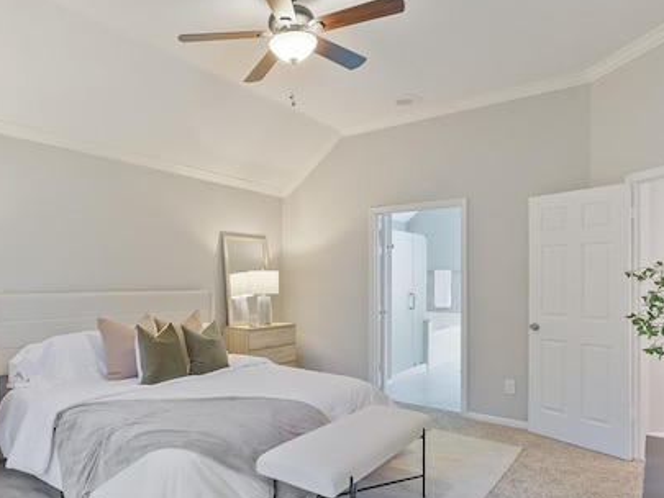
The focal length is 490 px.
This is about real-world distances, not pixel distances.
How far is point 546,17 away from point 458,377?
4.61 m

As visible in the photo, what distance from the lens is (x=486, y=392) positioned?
183 inches

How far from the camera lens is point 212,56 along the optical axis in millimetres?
3678

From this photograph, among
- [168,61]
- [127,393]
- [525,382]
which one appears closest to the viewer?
[127,393]

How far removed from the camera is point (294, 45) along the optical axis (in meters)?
2.62

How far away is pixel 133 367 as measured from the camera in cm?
344

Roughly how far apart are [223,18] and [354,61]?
3.08 feet

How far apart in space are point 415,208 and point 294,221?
1.62m

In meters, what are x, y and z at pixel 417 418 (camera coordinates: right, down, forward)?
(0.51, 1.05, 2.99)

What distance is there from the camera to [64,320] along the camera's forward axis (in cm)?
368

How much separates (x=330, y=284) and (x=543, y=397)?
2457 mm

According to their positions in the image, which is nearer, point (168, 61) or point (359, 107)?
point (168, 61)

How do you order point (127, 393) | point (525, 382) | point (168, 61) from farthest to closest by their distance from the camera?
point (525, 382)
point (168, 61)
point (127, 393)

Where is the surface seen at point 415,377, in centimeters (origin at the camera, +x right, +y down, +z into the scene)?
(111, 177, 668)

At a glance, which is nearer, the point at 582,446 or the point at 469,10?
the point at 469,10

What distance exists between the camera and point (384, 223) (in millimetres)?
5537

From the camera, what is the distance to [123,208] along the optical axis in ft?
14.2

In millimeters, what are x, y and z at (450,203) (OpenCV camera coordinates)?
(1119, -424, 4910)

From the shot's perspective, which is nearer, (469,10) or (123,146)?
(469,10)

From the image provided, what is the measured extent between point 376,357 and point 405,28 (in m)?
3.28

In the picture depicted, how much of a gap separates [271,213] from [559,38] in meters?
3.42

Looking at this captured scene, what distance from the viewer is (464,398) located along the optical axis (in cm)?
476

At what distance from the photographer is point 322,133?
551cm
